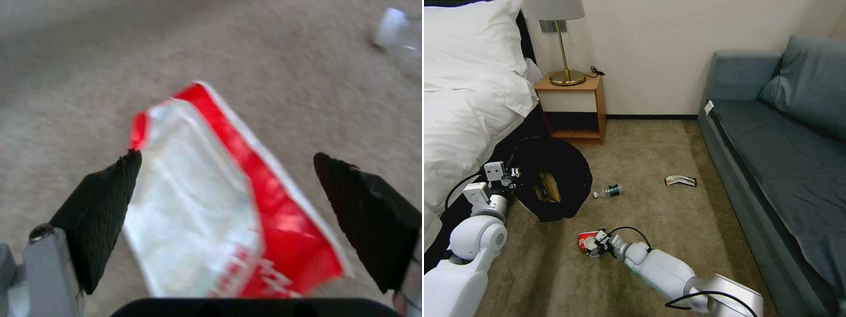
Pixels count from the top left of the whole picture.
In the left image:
Query: Please tell me the depth of pixel (180,139) as seen from the camera. Round it.
Result: About 0.14 metres
Query: If I drew a straight line from pixel (119,120) to pixel (394,63), how long would it be? Round it.
Result: About 0.32 metres
Query: From this vantage point, how far off is pixel (394,63)? Round it.
Result: About 0.26 metres
Query: How far is pixel (240,98) from where the picture was taken? Round it.
Result: About 0.22 metres
Query: Compute the depth of pixel (323,131) in camera coordinates. Round it.
Result: About 0.21 metres
Query: Next, the distance between pixel (400,154) and pixel (323,131). Round it.
Result: About 0.07 metres
